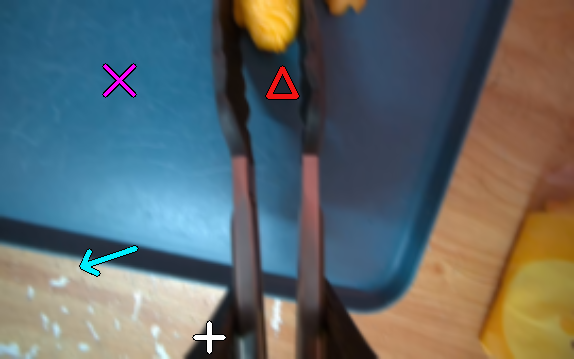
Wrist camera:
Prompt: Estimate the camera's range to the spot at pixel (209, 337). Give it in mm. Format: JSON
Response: {"estimate_mm": 63}

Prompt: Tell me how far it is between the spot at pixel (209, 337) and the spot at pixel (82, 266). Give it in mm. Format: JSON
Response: {"estimate_mm": 140}

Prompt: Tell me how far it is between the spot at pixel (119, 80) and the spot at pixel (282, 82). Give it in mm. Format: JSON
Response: {"estimate_mm": 98}

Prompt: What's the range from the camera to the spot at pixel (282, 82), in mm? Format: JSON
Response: {"estimate_mm": 128}

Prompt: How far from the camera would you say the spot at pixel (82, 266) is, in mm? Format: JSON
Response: {"estimate_mm": 140}

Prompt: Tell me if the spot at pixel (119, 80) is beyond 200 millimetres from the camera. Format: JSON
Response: {"estimate": false}

